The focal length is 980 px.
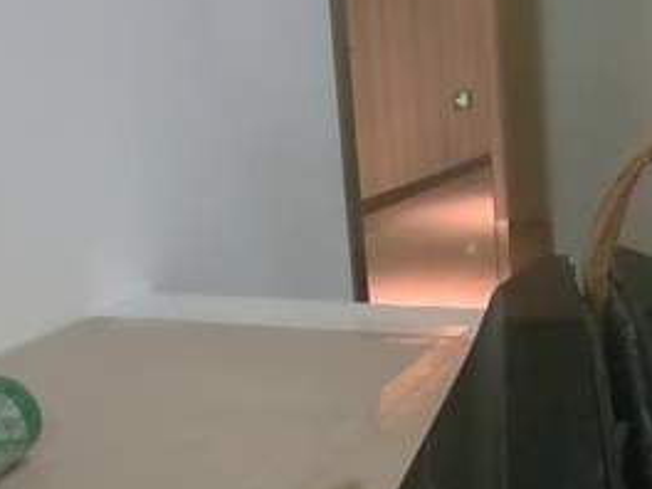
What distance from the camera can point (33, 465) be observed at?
63.0 cm

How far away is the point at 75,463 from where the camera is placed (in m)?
0.627

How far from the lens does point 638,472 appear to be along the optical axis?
0.206 feet

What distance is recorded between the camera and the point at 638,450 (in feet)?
0.209

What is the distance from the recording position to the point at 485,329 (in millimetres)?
78

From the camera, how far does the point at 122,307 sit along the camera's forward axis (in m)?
0.989

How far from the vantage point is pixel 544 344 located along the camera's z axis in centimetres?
7.3

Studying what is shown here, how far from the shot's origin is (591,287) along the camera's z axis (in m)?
0.084

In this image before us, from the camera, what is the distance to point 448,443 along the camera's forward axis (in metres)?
0.069
